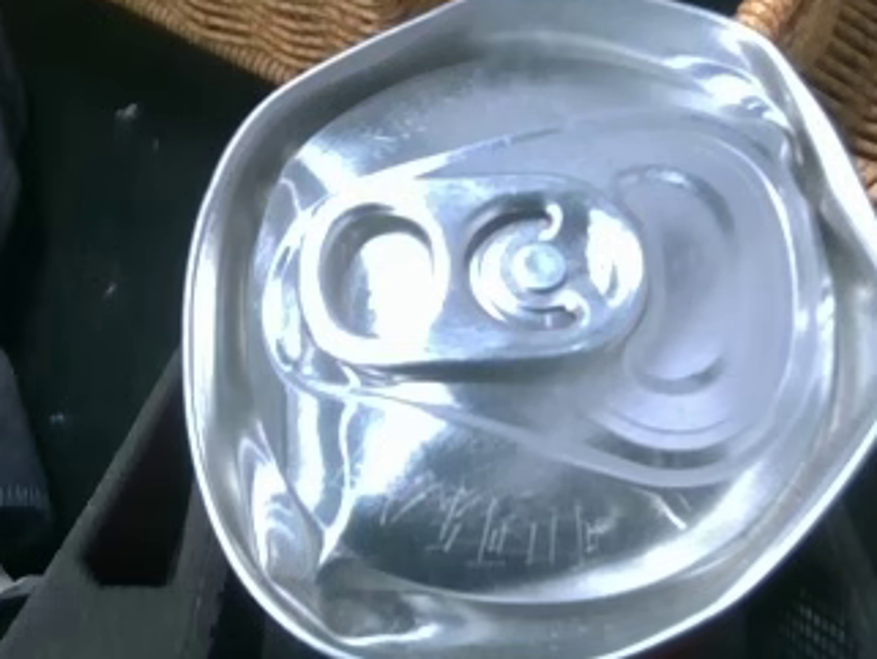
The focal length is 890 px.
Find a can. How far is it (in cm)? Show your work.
Position in the image: (547, 356)
Opposite edges: (203, 486), (857, 182)
Size in the image = √((857 − 203)² + (486 − 182)²) = 721 px
Real size ≈ 7.3 cm
Distance from the camera = focal length × real size ÷ size in the image = 890 × 7.3 ÷ 721 = 9.0 cm
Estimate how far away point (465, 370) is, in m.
0.086
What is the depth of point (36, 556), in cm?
21.5
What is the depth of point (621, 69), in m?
0.099
